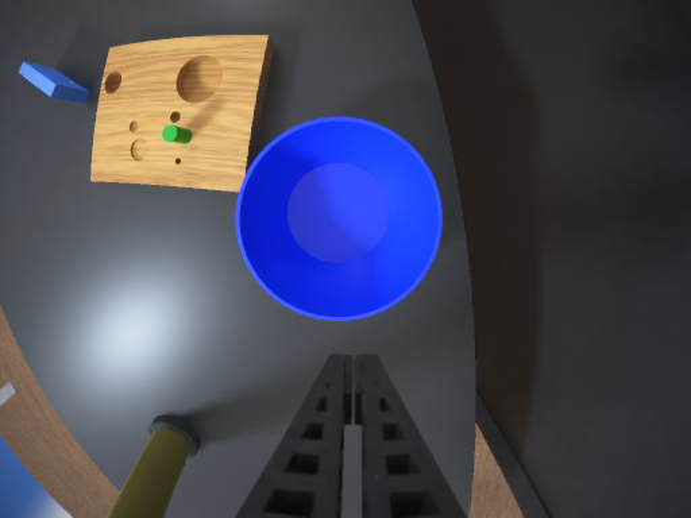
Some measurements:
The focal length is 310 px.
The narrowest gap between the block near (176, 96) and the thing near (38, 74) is 48 mm.
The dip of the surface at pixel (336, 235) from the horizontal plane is 0°.
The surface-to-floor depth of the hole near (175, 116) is 12 mm.
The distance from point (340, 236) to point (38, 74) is 435 mm.
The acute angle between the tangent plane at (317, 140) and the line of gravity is 28°.
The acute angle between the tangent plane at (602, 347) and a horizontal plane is 90°.
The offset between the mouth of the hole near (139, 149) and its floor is 4 mm.
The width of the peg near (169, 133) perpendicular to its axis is 16 mm.
